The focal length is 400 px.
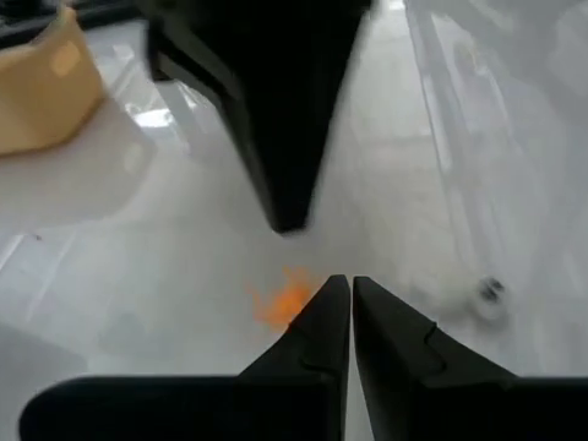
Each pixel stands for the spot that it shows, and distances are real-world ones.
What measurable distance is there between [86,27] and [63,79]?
0.22 m

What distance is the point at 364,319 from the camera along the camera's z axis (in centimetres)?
8.5

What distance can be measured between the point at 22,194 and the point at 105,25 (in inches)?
10.76

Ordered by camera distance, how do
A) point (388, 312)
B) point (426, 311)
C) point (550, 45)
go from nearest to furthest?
point (388, 312), point (426, 311), point (550, 45)

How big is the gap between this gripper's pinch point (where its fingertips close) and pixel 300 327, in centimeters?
3.8

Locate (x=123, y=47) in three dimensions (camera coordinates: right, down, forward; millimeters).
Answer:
(-162, -165, 386)

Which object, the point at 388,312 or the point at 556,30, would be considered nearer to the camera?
the point at 388,312

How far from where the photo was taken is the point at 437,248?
15.2 cm

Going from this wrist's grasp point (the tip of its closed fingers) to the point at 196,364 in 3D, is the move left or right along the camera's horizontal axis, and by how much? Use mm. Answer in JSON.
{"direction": "left", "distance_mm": 51}

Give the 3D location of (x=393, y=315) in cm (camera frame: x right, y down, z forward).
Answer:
(2.0, 1.9, 7.8)

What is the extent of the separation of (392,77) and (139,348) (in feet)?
0.66

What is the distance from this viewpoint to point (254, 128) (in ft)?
0.41

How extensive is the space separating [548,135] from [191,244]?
17.3 centimetres

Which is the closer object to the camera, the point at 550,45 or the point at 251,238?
the point at 251,238

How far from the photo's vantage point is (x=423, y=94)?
22.0cm

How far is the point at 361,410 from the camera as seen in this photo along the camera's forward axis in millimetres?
121

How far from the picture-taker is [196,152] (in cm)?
23.8

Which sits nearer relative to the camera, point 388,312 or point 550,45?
point 388,312

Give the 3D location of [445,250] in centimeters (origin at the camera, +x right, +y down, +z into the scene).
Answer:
(5.9, 1.2, 15.1)

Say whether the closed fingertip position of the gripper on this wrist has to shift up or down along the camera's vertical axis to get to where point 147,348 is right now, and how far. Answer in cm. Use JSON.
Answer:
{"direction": "down", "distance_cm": 3.0}

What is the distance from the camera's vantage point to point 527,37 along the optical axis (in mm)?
234

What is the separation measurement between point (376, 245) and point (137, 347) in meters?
0.10

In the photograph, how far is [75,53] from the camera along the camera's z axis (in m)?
0.28

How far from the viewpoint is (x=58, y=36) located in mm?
269

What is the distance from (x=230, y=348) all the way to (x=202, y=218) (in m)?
0.07

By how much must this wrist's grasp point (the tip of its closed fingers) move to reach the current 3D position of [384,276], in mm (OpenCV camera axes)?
(19, 1, 42)

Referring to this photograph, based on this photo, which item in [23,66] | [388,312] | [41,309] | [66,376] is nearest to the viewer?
[388,312]
